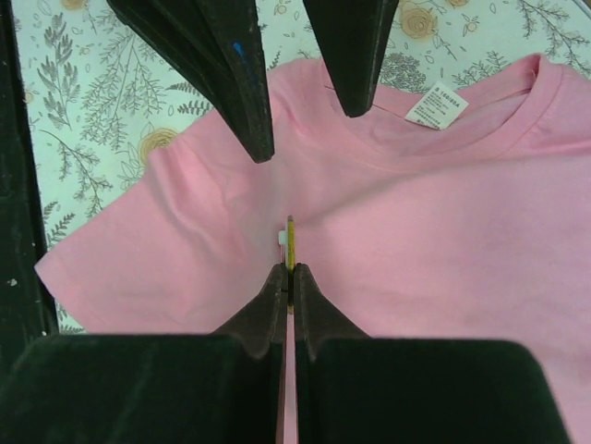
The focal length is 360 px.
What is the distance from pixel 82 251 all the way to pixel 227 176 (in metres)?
0.13

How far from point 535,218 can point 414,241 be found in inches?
3.59

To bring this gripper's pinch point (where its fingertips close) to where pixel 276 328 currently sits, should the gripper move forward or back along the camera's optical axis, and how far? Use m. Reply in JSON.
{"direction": "back", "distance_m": 0.066}

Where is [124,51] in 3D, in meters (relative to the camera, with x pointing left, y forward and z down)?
(0.152, 0.318, -0.154)

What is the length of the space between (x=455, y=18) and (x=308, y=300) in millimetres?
300

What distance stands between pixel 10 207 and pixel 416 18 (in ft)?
1.25

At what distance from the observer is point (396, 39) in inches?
11.73

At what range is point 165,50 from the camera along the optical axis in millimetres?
126

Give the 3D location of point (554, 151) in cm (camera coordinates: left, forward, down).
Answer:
(-19.4, 26.9, -5.6)

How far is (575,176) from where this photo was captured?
268 millimetres

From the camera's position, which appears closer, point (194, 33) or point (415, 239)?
point (194, 33)

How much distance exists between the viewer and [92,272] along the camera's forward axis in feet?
0.96

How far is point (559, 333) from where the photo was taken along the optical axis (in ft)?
0.85

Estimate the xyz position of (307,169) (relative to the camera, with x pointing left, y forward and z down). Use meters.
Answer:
(-0.010, 0.287, -0.044)

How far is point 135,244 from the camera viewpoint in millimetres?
292

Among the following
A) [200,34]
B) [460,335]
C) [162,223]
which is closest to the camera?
[200,34]

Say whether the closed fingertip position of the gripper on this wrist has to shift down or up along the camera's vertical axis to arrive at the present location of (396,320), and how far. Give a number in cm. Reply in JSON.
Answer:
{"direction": "down", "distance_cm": 5.0}

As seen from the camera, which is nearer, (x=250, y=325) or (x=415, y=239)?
(x=250, y=325)

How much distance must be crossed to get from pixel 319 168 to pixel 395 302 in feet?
0.38

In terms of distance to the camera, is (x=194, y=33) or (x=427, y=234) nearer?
(x=194, y=33)

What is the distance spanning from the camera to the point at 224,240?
11.26 inches

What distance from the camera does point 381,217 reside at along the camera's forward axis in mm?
276

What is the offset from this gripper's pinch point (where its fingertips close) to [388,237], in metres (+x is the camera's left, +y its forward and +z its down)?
(-0.071, 0.124, -0.011)

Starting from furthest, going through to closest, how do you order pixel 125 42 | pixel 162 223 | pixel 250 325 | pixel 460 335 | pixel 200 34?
pixel 125 42 → pixel 162 223 → pixel 460 335 → pixel 200 34 → pixel 250 325

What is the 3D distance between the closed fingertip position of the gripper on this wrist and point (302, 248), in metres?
0.13

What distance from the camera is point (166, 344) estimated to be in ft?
0.11

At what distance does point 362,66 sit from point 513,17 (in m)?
0.24
